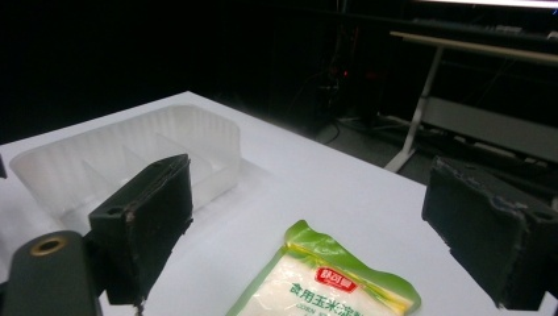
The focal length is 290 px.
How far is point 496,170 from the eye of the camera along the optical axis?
66.43 inches

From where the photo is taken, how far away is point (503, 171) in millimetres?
1672

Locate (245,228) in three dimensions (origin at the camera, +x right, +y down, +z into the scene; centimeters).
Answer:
(-4.2, 9.0, 36.5)

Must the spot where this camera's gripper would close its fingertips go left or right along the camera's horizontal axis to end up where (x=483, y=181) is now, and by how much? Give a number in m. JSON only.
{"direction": "right", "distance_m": 0.046}

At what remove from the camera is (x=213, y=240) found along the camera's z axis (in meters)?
0.345

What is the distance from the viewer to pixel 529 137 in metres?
1.364

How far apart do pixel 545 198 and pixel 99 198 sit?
1974mm

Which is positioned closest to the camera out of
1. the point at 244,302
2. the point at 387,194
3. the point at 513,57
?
the point at 244,302

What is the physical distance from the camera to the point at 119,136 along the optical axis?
39.8 cm

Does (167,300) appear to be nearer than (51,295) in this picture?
No

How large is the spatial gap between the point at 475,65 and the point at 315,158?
1.361 m

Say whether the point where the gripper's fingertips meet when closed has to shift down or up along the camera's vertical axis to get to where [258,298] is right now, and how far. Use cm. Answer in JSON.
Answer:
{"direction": "down", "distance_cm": 12.4}

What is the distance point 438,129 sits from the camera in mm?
2083

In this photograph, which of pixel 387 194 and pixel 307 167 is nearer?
pixel 387 194

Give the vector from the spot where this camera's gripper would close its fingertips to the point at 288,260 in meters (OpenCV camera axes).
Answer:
(0.002, 0.100, 0.184)

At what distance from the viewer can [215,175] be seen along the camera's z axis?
0.372m

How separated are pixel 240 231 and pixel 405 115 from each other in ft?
6.857

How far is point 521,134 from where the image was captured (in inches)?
54.28

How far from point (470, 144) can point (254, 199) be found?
2.035m

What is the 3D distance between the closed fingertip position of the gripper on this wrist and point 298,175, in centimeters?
35.5

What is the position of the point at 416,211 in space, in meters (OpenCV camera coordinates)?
(0.199, 0.077, 0.410)

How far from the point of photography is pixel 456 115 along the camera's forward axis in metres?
1.535

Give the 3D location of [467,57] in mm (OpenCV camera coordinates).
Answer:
(948, -502, 1420)

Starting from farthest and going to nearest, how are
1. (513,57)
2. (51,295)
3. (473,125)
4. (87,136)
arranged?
(473,125), (513,57), (87,136), (51,295)

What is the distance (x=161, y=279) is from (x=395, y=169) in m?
1.554

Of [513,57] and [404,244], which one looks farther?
[513,57]

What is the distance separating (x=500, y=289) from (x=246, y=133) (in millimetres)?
528
